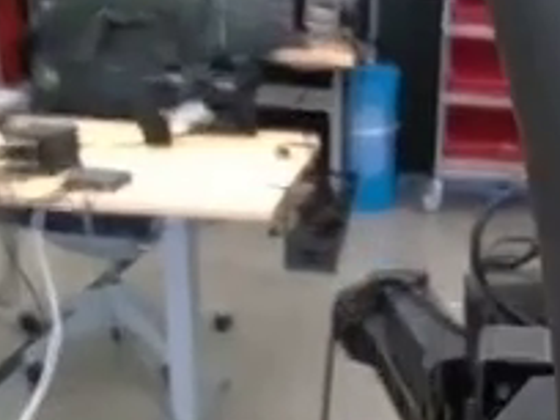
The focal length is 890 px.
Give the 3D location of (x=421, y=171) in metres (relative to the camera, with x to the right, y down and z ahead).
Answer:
(0.709, -0.196, 4.469)

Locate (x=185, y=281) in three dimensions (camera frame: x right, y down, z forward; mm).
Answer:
(-224, 183, 2384)

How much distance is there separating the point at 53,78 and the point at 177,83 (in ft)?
1.691

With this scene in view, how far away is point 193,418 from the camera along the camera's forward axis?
2501mm

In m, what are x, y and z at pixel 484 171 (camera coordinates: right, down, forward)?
(1.014, -0.199, 4.378)

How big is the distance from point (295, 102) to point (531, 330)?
12.146 ft

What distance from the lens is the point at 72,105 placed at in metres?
2.775

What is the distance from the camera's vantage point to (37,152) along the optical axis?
2.143 metres

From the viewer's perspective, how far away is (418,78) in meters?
4.352

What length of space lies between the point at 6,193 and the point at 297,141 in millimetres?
759

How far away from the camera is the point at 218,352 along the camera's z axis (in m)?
3.009

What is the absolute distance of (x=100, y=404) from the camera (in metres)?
2.723

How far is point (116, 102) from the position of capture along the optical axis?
105.68 inches

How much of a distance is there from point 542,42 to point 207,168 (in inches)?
85.97

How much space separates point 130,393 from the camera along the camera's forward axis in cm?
276.8

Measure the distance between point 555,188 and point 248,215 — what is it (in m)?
1.888

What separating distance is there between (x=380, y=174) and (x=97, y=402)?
6.216ft

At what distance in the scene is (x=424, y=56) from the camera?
4344 millimetres
